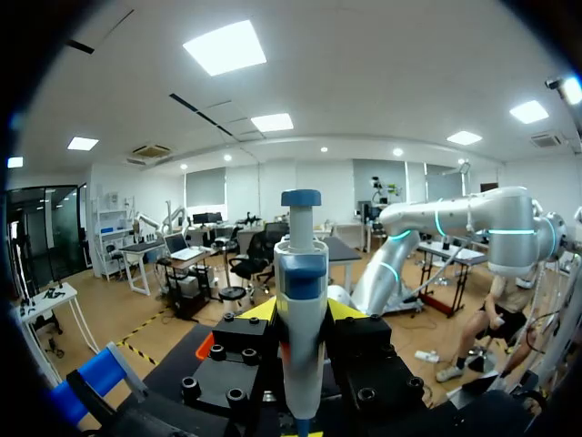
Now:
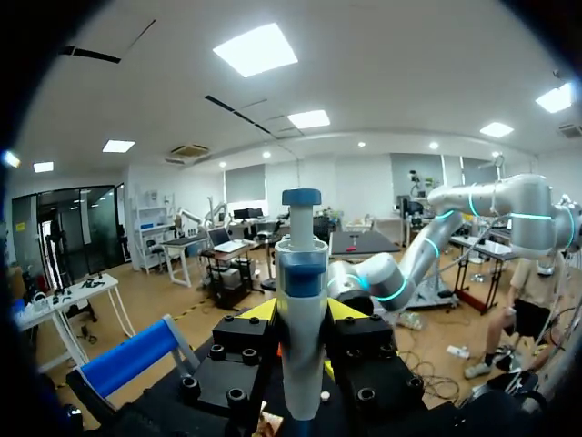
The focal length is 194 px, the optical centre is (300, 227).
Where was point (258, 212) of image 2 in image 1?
[217, 217]
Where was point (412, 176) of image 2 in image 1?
[374, 182]
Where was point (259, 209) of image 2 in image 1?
[218, 214]
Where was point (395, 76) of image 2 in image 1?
[364, 81]
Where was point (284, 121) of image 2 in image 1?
[246, 124]
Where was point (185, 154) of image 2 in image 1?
[147, 154]
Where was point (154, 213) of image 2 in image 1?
[114, 216]
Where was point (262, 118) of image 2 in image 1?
[225, 120]
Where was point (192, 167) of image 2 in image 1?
[153, 169]
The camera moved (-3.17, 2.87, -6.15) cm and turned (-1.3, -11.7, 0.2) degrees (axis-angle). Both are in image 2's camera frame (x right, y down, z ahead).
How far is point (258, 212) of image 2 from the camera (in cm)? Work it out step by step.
In image 1: (217, 217)
Lens distortion: small
Corrected for the turn = (217, 217) rotated by (1.3, 11.7, -0.2) degrees = (261, 214)
Parallax in x = 261 − 258 = 3 px, too small to triangulate
Depth ≈ 574.6 cm
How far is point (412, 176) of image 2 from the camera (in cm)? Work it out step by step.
In image 1: (374, 182)
Lens distortion: too large to triangulate
Depth ≈ 190.3 cm
